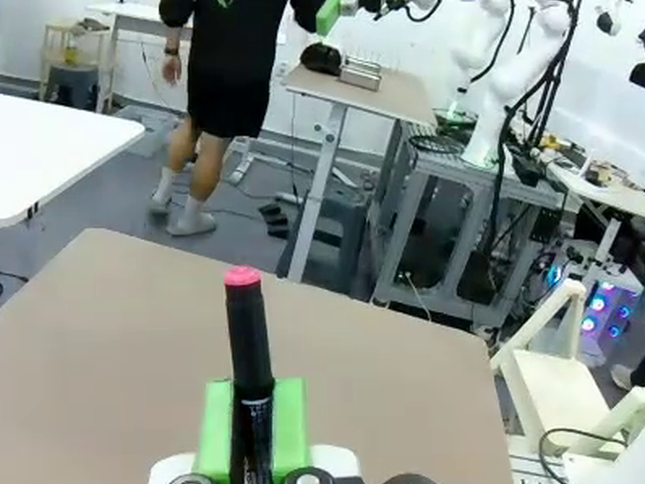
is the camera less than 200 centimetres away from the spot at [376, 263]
No

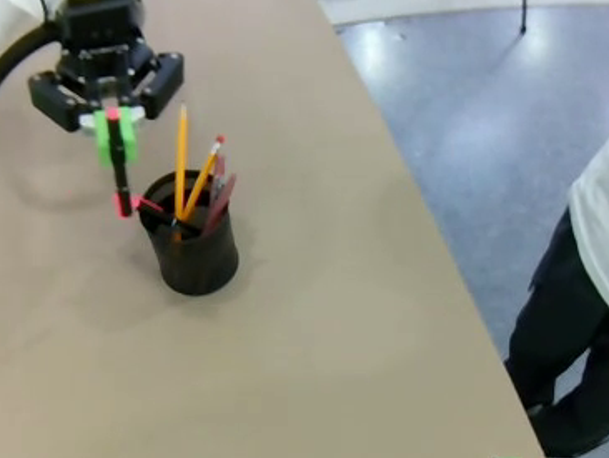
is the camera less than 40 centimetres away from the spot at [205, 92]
No

